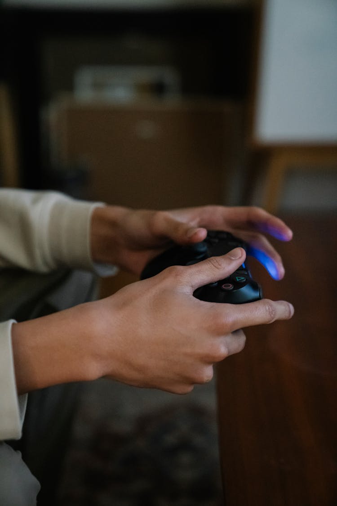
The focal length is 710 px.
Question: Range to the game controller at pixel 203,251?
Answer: 62.3 centimetres.

